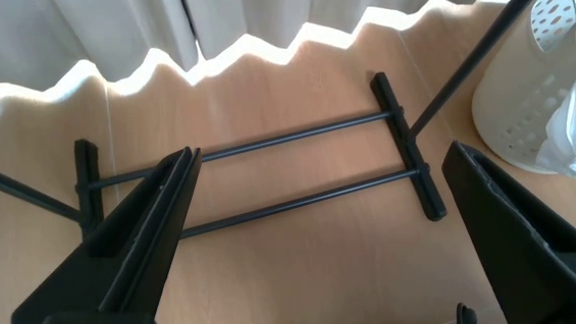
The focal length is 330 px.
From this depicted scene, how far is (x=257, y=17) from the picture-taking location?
33.56 inches

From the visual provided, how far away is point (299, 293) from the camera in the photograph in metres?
0.701

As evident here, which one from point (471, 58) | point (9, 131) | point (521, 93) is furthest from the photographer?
point (9, 131)

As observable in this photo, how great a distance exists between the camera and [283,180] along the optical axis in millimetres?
802

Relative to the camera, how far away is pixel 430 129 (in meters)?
0.867

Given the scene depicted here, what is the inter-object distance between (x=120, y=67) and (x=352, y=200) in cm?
64.4

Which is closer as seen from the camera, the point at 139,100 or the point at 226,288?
the point at 226,288

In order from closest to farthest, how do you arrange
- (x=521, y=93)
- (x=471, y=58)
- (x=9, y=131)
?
(x=471, y=58), (x=521, y=93), (x=9, y=131)

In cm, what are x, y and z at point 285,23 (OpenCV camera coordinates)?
(-0.5, -35.8, 86.6)

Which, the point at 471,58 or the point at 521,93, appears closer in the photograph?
the point at 471,58

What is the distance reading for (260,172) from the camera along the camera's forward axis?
80.9cm

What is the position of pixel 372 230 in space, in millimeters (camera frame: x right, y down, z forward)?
(196, 159, 759)

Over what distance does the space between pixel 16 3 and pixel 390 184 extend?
859 millimetres

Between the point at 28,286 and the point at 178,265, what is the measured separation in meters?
0.315

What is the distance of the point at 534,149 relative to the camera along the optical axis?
731 millimetres

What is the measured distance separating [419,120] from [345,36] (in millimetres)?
392

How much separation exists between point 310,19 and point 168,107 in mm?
456

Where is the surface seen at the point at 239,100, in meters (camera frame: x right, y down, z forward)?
(-0.129, -0.164, 0.889)

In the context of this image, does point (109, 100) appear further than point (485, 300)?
Yes

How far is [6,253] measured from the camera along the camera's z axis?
0.738m

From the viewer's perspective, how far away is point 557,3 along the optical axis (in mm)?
735

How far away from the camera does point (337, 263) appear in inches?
28.67

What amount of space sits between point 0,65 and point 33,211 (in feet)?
1.077
